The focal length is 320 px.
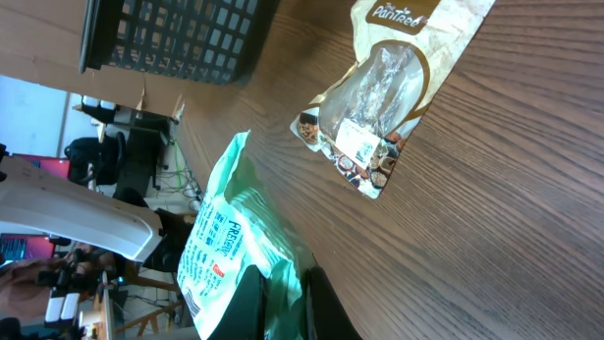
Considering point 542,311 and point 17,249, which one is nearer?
point 542,311

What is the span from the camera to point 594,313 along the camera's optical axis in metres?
0.213

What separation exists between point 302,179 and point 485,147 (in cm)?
24.9

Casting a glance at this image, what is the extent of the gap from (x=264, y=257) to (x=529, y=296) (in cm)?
24.5

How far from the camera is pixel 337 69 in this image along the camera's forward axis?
43.8 centimetres

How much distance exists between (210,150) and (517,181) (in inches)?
24.84

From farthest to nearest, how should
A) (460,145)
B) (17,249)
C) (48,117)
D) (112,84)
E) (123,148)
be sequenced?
(48,117), (123,148), (17,249), (112,84), (460,145)

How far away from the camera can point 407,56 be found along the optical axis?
316mm

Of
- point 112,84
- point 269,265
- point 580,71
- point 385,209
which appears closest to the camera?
point 269,265

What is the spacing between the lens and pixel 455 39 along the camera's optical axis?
0.300 meters

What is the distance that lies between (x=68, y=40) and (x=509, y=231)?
3.030 ft

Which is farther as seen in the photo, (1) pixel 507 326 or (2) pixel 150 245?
(2) pixel 150 245

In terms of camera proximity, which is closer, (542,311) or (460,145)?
(542,311)

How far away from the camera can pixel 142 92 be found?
89.2 centimetres

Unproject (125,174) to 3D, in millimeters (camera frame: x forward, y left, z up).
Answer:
(3560, 2008, -51)

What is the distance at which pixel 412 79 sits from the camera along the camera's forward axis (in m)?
0.318

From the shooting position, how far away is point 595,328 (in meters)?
0.212

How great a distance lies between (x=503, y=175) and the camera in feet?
0.864

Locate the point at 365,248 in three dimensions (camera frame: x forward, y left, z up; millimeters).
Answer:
(364, -72, -89)

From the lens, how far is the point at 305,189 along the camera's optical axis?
0.461 m

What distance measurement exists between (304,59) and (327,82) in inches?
2.96

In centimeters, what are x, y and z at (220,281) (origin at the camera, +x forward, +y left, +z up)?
(11.0, 2.8, -3.9)

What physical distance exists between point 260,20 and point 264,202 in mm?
557
